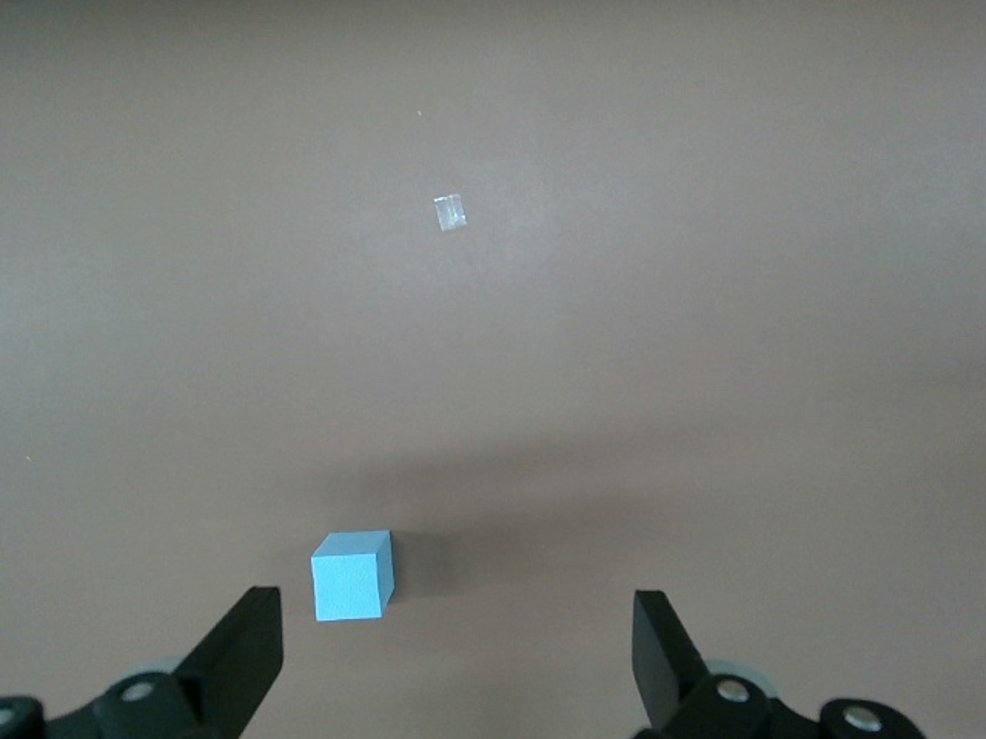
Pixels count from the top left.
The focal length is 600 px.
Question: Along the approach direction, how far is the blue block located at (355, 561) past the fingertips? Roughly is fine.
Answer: Around 35 cm.

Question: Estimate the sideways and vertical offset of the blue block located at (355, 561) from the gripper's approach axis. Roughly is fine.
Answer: 12 cm to the left, 13 cm down.

